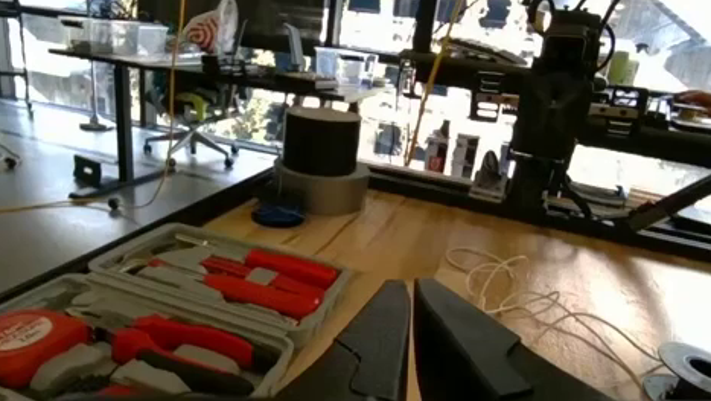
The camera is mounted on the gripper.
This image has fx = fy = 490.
In the real scene, the spot at (78,157) and the spot at (393,317) are separated by 3.514 meters, point to point.
The spot at (104,185) has a depth from the camera of 2.917 meters.
Checking the spot at (503,322) against the spot at (626,247), the farther from the camera turns out to be the spot at (626,247).
Between the spot at (393,317) and the spot at (78,157), the nearer to the camera turns out to be the spot at (393,317).
The distance from the camera to the spot at (291,319) is 0.390 meters.
A straight line from the spot at (626,247) to the spot at (291,319) would be 0.539 meters long.
The spot at (343,359) has a depth from the camera of 0.066 meters.
